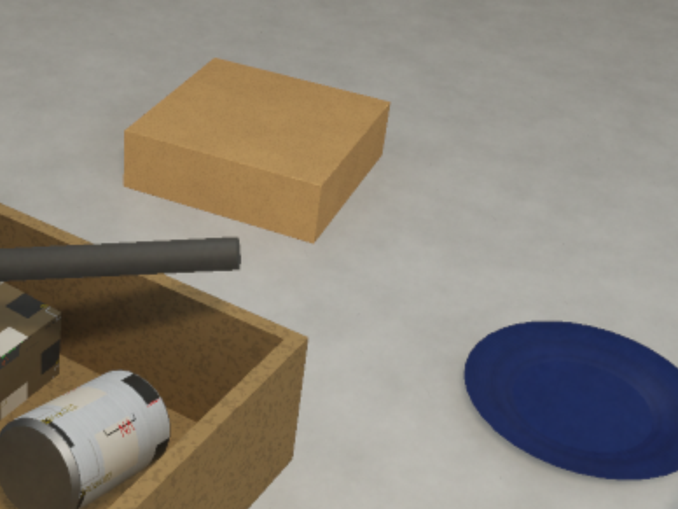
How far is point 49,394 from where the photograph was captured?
0.923 meters

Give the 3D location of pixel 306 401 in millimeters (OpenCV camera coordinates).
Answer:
(-27, 122, 962)

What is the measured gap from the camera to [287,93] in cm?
129.0

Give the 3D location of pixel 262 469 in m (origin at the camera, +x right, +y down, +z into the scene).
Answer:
(-0.056, 0.158, 0.850)

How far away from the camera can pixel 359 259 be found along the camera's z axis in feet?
3.775

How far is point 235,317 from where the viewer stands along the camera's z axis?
2.776 feet

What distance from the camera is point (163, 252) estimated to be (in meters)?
0.728

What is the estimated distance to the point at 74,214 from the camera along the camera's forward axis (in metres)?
1.158

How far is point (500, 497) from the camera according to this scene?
2.946ft

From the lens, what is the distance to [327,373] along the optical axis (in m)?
0.996

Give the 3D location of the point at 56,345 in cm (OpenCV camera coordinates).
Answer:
(-22.9, 7.4, 92.3)

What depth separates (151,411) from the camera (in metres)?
0.802
